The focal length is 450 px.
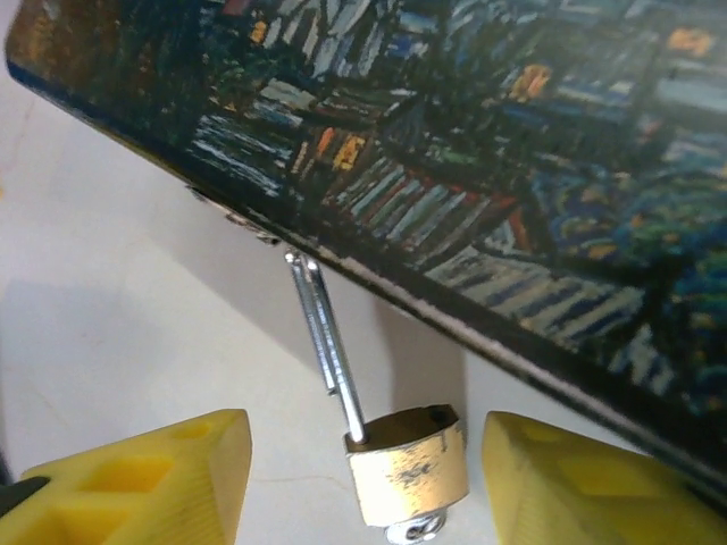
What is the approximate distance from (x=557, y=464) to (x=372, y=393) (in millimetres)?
84

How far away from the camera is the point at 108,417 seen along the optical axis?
228mm

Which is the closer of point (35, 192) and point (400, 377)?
point (400, 377)

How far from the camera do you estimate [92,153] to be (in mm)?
284

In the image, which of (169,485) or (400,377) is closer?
(169,485)

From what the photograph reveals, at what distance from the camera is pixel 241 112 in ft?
0.213

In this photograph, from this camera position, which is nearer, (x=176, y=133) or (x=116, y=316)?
(x=176, y=133)

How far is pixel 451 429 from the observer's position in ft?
0.362

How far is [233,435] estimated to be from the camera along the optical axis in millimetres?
83

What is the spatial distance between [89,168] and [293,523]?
0.251 metres

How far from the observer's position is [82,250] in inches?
10.66

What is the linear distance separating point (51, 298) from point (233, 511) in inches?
10.46

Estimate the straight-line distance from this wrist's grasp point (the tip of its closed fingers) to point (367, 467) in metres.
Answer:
0.019

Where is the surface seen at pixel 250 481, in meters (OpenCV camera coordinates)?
(-0.042, 0.081, 0.170)

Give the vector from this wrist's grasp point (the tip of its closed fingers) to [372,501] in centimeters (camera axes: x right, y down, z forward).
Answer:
(0.1, 2.2, 1.4)

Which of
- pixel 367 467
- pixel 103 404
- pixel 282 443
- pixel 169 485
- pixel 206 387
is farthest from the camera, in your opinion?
pixel 103 404

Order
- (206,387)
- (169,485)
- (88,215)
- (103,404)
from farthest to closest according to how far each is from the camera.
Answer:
(88,215)
(103,404)
(206,387)
(169,485)

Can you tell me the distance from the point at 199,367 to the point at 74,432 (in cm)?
10.9

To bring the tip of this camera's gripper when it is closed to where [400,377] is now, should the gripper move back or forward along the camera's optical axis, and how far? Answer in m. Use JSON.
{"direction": "forward", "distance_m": 0.050}

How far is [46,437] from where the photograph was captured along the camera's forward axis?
10.17 inches

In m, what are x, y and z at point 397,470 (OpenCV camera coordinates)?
(0.009, 0.047, 0.105)

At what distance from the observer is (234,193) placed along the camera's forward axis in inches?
2.48

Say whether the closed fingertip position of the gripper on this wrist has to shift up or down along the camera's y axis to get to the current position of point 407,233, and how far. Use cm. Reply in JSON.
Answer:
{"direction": "up", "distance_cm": 3.8}

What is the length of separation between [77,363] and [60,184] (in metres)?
0.131

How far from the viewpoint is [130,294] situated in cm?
23.5

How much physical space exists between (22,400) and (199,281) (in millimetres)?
178

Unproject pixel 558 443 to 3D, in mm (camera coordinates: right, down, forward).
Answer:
(34, 30, 76)
